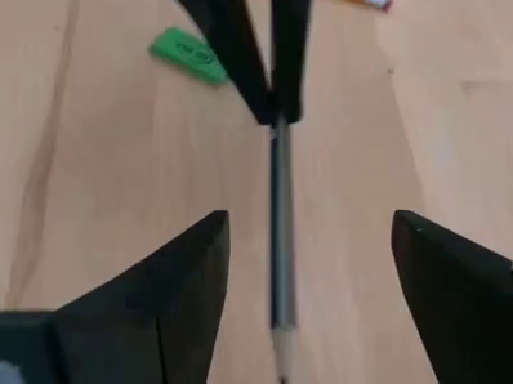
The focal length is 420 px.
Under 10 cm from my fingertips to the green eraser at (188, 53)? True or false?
False

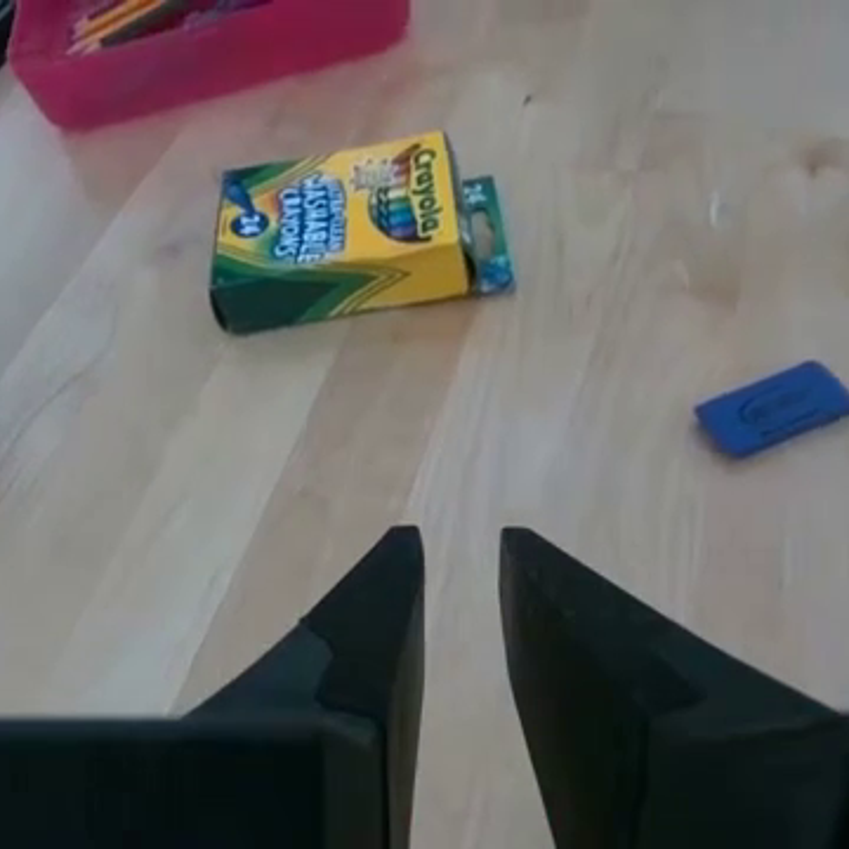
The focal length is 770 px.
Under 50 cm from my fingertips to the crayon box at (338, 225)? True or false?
True

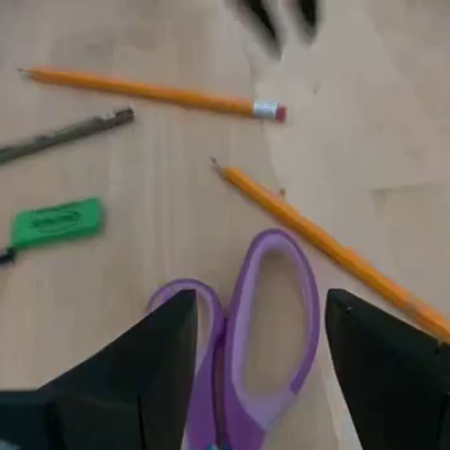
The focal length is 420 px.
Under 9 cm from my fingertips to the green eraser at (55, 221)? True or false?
False

